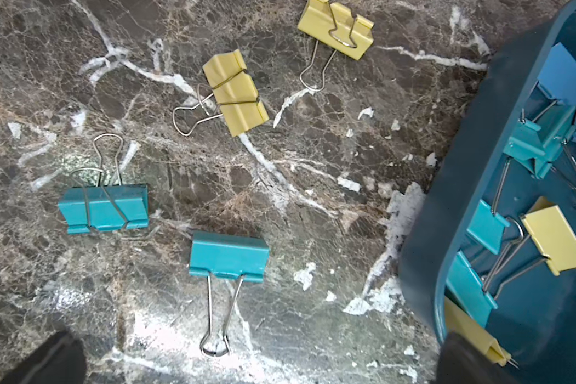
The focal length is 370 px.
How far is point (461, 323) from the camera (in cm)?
24.4
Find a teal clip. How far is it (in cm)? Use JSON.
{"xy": [230, 257], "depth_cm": 24.0}
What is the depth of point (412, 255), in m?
0.249
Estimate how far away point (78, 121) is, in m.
0.243
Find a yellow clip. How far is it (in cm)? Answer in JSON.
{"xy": [351, 39], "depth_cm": 23.0}
